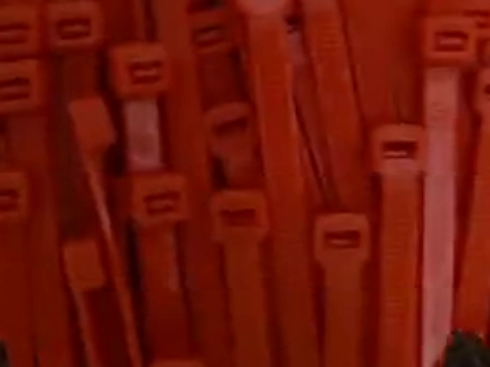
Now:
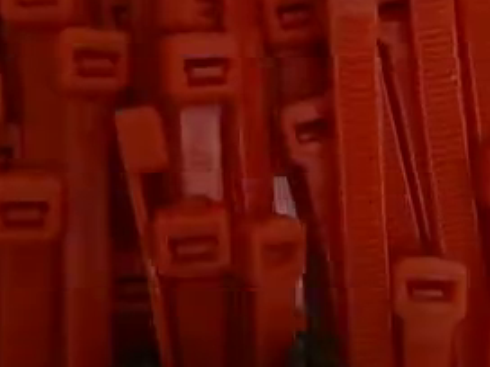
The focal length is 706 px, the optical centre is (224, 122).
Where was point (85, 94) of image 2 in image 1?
[49, 106]
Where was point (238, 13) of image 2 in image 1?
[166, 34]
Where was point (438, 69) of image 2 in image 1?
[328, 67]
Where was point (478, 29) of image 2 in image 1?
[359, 33]
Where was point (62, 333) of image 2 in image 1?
[45, 292]
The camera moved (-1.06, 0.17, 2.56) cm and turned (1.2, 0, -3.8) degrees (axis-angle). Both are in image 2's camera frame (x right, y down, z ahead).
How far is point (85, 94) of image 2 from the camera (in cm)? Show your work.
Match in image 1: (49, 106)
Lens distortion: small
Without the rotation = (49, 106) rotated by (-1.2, 0, 3.8) degrees = (50, 109)
Disparity in x = 50 - 85 = -35 px
Pixels from centre = 50 - 224 = -174 px
Depth = (focal length · move right - pixels from centre · move ahead) / disparity = (706 · (-1.06) - (-174) · 2.56) / (-35) = (-748.36 - (-445.44)) / (-35) = -302.92 / (-35) = 8.7 cm
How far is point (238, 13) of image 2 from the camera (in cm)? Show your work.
Match in image 1: (166, 34)
Lens distortion: small
Without the rotation = (166, 34) rotated by (-1.2, 0, 3.8) degrees = (172, 45)
Disparity in x = 172 - 238 = -66 px
Pixels from centre = 172 - 224 = -52 px
Depth = (focal length · move right - pixels from centre · move ahead) / disparity = (706 · (-1.06) - (-52) · 2.56) / (-66) = (-748.36 - (-133.12)) / (-66) = -615.24 / (-66) = 9.3 cm
